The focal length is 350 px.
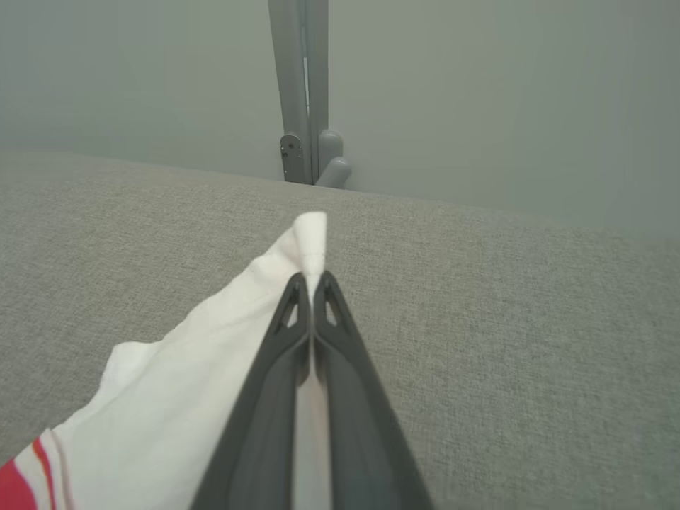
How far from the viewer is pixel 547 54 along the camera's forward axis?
0.42m

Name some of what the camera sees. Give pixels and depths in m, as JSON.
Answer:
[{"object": "pale grey-green wall", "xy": [59, 71], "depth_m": 0.528}, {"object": "upright grey metal post", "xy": [299, 86], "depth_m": 0.500}]

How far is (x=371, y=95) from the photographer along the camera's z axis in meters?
0.50

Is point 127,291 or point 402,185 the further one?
point 402,185

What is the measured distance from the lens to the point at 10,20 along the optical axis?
1.551 feet

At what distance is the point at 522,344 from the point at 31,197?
0.37 meters

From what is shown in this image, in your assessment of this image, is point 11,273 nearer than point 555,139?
Yes

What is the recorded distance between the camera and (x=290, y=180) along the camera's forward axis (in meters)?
0.63

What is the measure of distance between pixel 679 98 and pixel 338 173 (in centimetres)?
42.9

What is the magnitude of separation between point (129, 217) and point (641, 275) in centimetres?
34.5

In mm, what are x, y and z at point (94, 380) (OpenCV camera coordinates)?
(-122, 63, 159)

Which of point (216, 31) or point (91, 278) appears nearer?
point (91, 278)

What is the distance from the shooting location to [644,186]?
51.3cm

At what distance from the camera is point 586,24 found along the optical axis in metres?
0.39

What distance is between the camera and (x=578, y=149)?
1.623ft

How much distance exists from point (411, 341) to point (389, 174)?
1.481 feet

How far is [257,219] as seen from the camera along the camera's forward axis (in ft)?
0.82

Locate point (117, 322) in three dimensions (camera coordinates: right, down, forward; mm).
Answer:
(-124, 38, 181)
